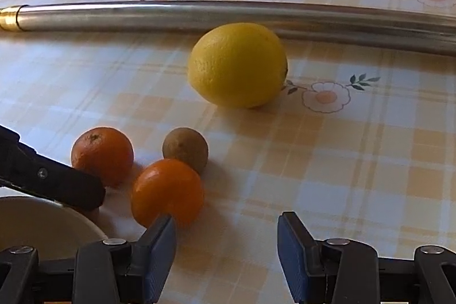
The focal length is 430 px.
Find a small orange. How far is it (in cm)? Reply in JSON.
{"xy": [171, 188], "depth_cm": 20.7}
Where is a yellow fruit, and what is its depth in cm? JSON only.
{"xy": [238, 66], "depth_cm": 24.4}
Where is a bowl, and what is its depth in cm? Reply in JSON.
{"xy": [2, 222], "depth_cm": 21.7}
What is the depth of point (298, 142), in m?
0.245
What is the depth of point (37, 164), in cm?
17.9
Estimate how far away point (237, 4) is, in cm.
32.2
